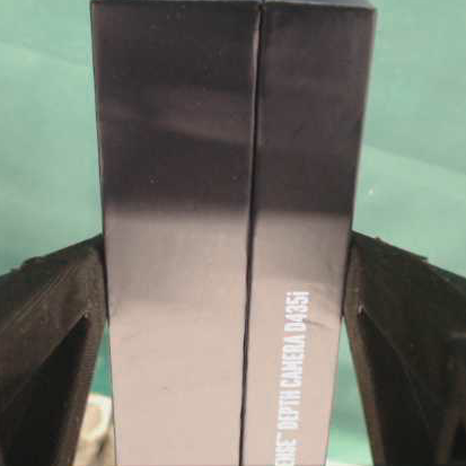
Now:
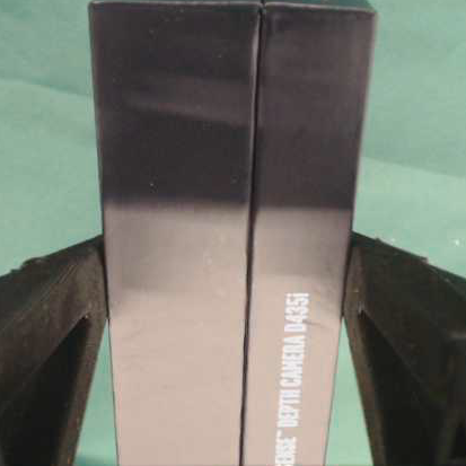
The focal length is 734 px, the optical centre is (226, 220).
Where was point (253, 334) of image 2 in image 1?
moved
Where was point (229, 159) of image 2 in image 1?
moved
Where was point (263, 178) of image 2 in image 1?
moved
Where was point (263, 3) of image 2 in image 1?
moved
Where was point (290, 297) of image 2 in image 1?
moved
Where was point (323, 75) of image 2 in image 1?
moved
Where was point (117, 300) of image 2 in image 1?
moved
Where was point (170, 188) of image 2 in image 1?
moved
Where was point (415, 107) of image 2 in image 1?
hidden
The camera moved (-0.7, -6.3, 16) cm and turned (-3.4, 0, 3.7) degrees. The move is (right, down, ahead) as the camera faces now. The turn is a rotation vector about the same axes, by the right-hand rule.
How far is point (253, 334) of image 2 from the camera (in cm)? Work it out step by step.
Match in image 1: it moved, so can't triangulate
Depth ≈ 14.7 cm
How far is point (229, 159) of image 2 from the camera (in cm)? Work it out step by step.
Match in image 1: it moved, so can't triangulate
Depth ≈ 12.4 cm
